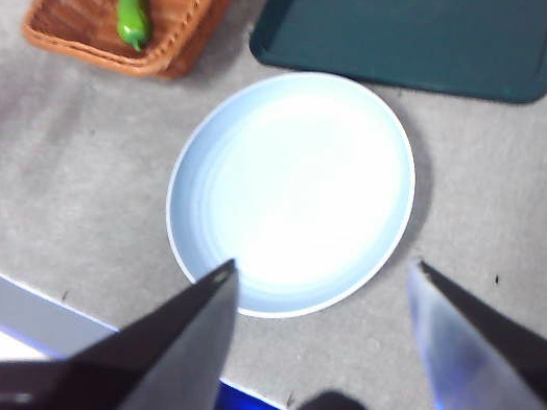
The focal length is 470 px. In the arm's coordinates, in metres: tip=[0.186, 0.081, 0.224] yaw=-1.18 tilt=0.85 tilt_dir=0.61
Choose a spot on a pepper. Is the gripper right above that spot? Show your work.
Pepper: at (134, 24)
Going straight down, the gripper lands at: (400, 365)
Error right in the picture ≈ -0.227 m
Error up in the picture ≈ 0.297 m
Picture right, in the arm's axes = (cos(yaw), sin(yaw)) = (cos(-1.18), sin(-1.18)) = (0.381, -0.925)
Picture up, in the arm's axes = (-sin(yaw), cos(yaw)) = (0.925, 0.381)
Move = error right × picture right + error up × picture up = -0.227 × (0.381, -0.925) + 0.297 × (0.925, 0.381) = (0.188, 0.323) m
Target = tip + move = (0.186, 0.081) + (0.188, 0.323) = (0.374, 0.404) m
Length of the move = √(0.188² + 0.323²) = 0.374 m
Lined up (within 0.02 m)? 0.374 ≥ 0.02, so no
